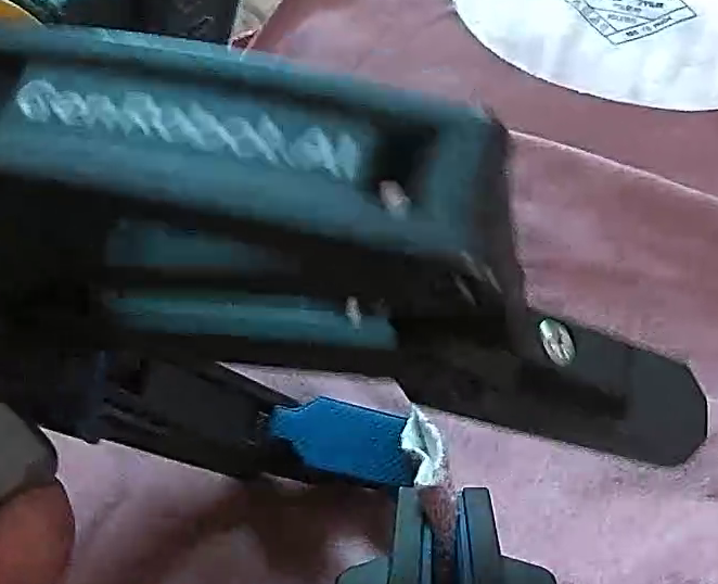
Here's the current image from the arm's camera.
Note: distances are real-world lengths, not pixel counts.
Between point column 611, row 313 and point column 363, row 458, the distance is one hundred one millimetres.
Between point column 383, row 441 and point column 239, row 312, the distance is eighty-three millimetres.
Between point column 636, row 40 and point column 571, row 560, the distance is one hundred ninety-seven millimetres.
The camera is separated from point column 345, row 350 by eighty-nine millimetres.
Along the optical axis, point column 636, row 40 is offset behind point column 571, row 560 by one hundred millimetres.
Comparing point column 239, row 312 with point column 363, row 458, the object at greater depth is point column 363, row 458.
